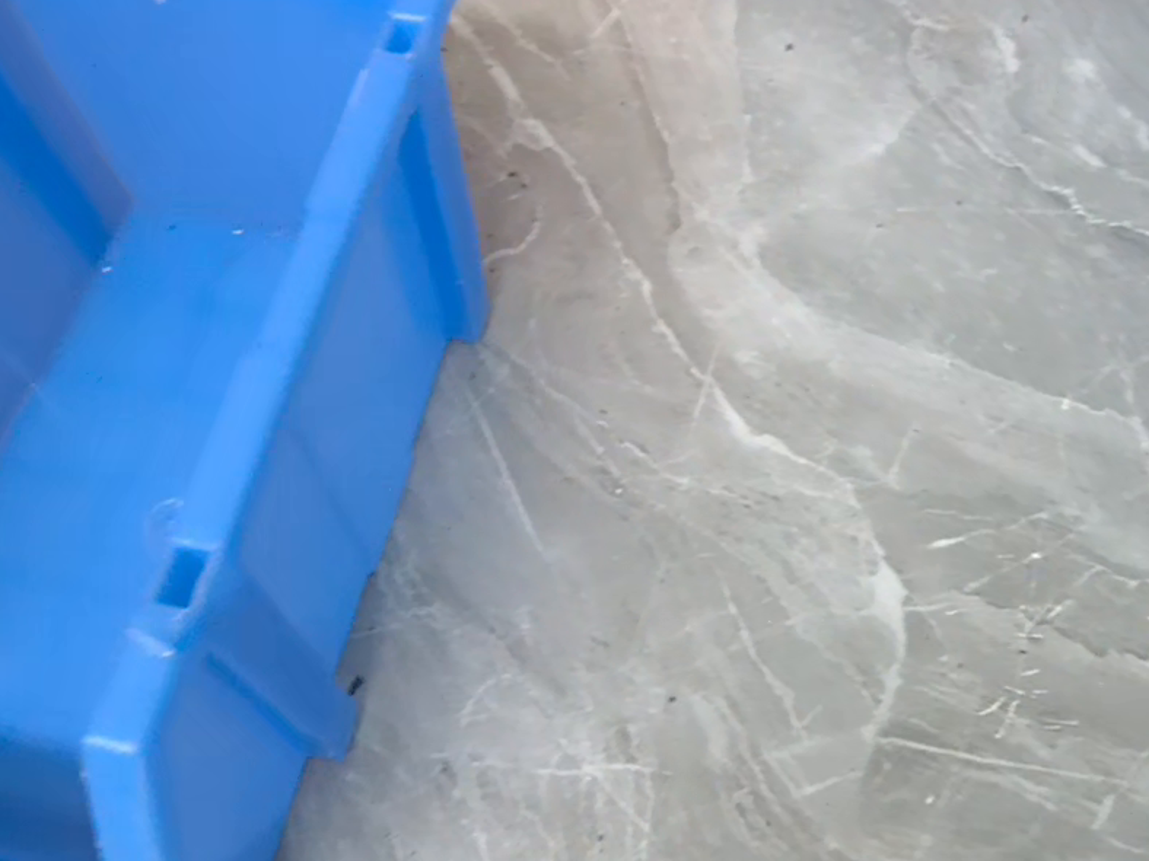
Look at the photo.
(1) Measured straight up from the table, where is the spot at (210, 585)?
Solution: Its height is 4.5 inches.
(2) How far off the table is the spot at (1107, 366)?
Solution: Its height is 0.0 inches.
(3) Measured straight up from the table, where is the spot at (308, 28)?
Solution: It's 3.4 inches up.
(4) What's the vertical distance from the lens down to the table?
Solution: It's 11.1 inches up.
